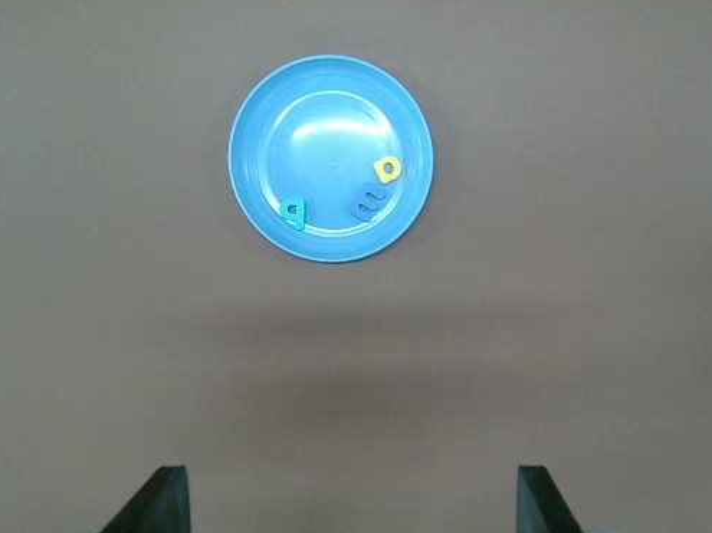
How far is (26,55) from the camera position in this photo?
559 mm

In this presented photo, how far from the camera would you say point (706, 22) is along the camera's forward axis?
0.53 meters

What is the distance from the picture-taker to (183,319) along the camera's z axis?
59.2 cm

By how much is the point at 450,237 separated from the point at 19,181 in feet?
1.44

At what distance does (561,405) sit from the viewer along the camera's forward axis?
592mm

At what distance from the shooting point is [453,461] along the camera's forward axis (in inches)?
23.83

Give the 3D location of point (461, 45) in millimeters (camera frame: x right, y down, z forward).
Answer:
(104, -219, 543)

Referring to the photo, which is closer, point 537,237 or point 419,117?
point 419,117

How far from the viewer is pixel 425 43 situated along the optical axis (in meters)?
0.55

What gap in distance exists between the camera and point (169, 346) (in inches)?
23.49

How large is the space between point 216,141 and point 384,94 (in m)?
0.17

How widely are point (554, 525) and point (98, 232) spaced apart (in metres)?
0.56

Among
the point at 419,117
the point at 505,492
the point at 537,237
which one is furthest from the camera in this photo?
the point at 505,492

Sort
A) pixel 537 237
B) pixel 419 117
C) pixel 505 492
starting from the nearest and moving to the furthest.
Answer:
pixel 419 117 → pixel 537 237 → pixel 505 492

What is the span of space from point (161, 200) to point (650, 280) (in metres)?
0.52

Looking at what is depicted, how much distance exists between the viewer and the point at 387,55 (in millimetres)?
547

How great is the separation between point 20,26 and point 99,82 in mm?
89

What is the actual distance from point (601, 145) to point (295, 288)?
0.35 meters

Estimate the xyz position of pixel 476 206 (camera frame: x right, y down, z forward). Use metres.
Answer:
(0.124, -0.062, 0.566)

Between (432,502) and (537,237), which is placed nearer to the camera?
(537,237)

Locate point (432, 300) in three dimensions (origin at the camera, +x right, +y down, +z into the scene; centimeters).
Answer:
(8.0, 3.6, 58.1)

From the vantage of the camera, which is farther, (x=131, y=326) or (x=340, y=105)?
(x=131, y=326)

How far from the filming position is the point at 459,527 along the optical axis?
0.62 m
